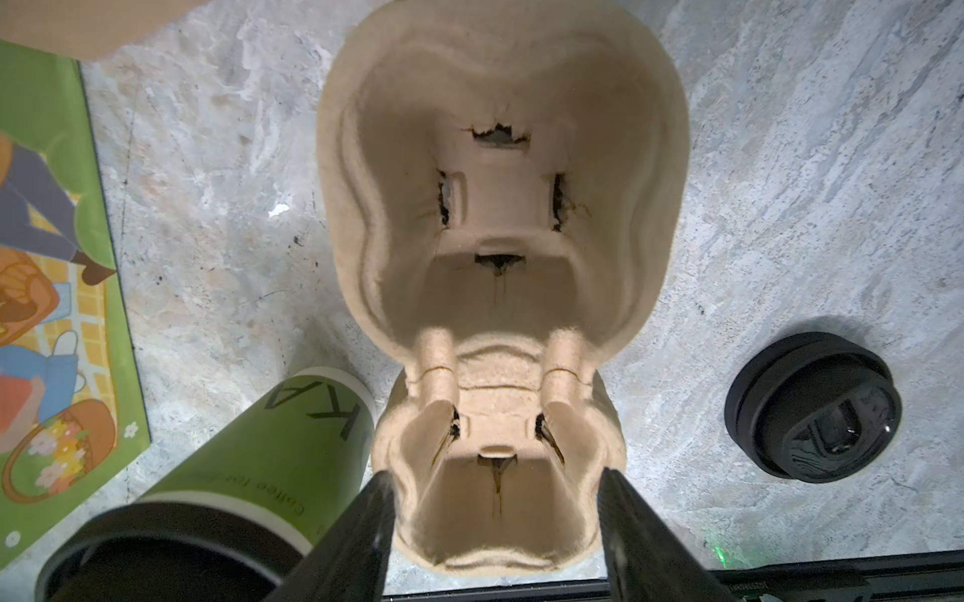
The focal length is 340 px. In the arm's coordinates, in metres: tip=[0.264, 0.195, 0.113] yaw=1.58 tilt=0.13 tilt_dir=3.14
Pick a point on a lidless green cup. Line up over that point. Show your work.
Lidless green cup: at (249, 502)
Spot straight below the gripper: (491, 409)
Gap right in the picture ≈ -0.080 m
Gap up in the picture ≈ -0.018 m
Picture right, in the arm's axes = (cos(yaw), sin(yaw)) = (cos(1.58), sin(1.58)) = (-0.009, 1.000)
Picture up, in the arm's axes = (-sin(yaw), cos(yaw)) = (-1.000, -0.009)
Move = gap right × picture right + gap up × picture up = -0.080 × (-0.009, 1.000) + (-0.018) × (-1.000, -0.009) = (0.019, -0.080) m
Goal = tip + move = (0.264, 0.195) + (0.019, -0.080) = (0.283, 0.115) m
Distance to move = √(0.019² + (-0.080)²) = 0.082 m
Lined up already (within 0.02 m)? 0.082 ≥ 0.02, so no
